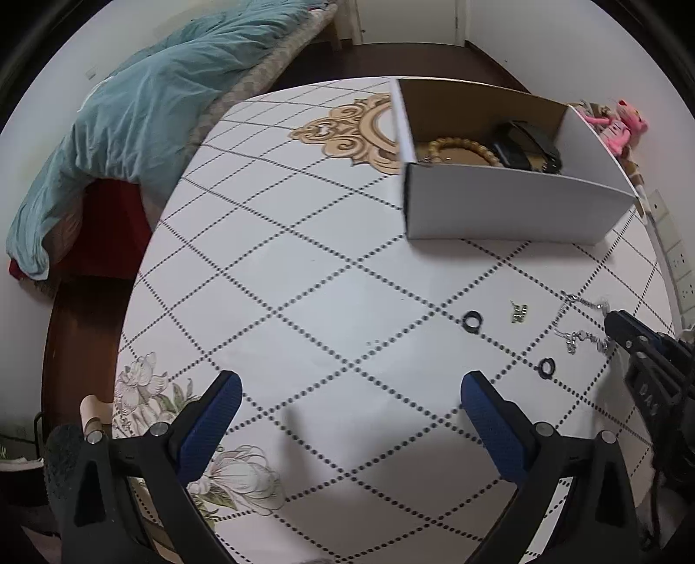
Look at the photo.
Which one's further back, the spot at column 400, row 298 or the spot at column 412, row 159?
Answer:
The spot at column 400, row 298
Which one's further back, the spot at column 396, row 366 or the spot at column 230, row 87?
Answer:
The spot at column 230, row 87
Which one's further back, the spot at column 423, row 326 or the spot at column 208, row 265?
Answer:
The spot at column 208, row 265
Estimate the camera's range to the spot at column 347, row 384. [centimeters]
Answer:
15.2 centimeters
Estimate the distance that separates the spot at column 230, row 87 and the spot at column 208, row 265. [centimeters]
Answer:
42.7 centimeters
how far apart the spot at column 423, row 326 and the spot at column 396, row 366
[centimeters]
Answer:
3.0 centimeters
